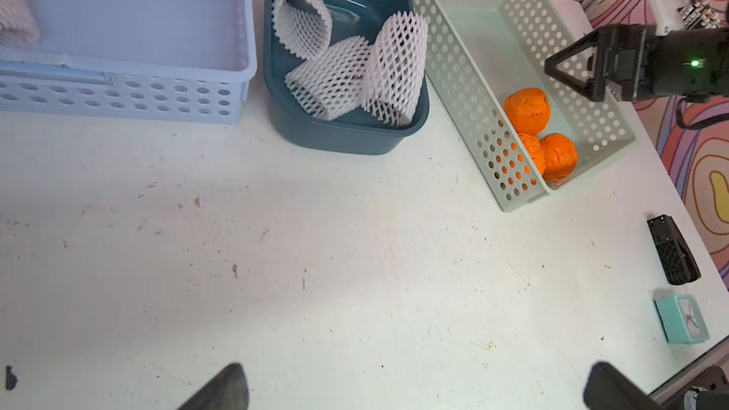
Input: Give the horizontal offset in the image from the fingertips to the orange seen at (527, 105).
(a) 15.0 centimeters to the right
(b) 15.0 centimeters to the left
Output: a
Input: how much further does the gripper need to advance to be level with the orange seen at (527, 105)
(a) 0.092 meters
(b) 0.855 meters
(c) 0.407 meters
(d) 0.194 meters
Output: c
